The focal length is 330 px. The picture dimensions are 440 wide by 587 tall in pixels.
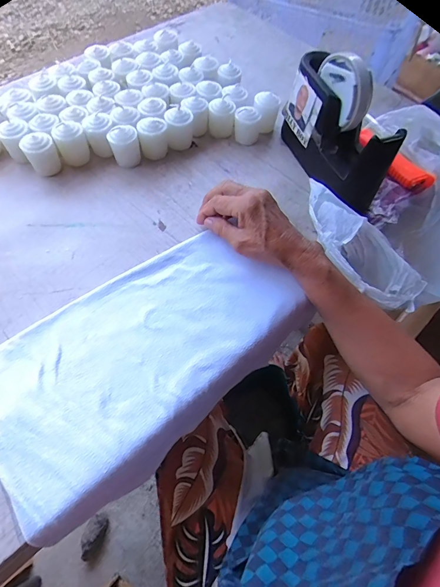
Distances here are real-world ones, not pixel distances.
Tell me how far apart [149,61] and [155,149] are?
17.7 cm

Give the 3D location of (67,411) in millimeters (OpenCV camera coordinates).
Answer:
(-139, 107, 300)

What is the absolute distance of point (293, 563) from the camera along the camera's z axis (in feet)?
0.830

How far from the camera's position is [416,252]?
0.462 m

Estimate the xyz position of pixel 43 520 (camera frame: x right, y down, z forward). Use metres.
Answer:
(-0.143, 0.184, 0.267)

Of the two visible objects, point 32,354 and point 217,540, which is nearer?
point 32,354

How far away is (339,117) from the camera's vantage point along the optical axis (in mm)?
408

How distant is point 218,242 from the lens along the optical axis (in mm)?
396

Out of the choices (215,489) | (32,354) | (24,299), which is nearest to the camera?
(32,354)

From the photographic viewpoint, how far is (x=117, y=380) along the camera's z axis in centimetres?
31.6

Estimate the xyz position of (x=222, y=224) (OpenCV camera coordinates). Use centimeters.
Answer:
(0.2, -7.7, 36.8)

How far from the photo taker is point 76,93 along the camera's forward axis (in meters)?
0.467

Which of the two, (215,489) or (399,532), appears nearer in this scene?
(399,532)

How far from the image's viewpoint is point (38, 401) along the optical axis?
0.303 m

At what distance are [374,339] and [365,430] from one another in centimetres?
16.5

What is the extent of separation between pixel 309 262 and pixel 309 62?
288 millimetres

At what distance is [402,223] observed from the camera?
0.444 metres

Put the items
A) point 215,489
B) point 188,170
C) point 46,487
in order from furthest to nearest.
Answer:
point 188,170 → point 215,489 → point 46,487

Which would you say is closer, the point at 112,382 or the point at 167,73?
the point at 112,382

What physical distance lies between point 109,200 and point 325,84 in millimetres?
306

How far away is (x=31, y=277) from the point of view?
372 mm

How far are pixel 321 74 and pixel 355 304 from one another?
0.972 feet

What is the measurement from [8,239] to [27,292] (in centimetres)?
8.1
